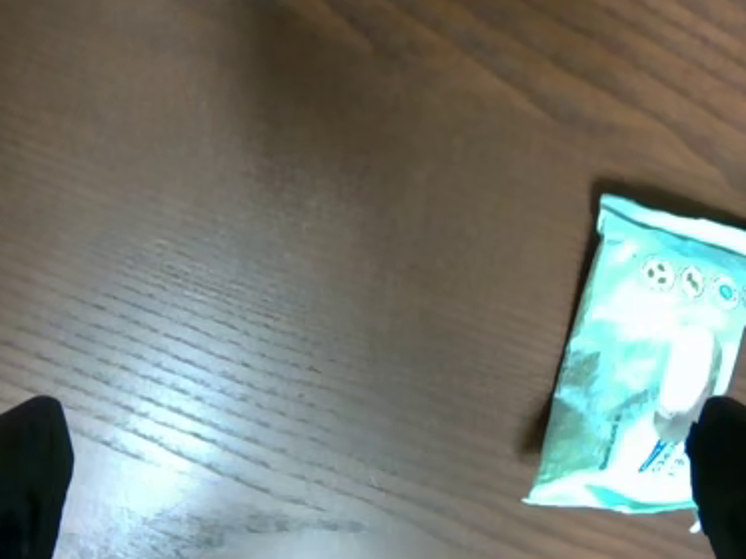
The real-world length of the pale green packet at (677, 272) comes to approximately 11.7 centimetres.
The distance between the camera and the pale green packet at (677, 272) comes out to 24.5 centimetres.
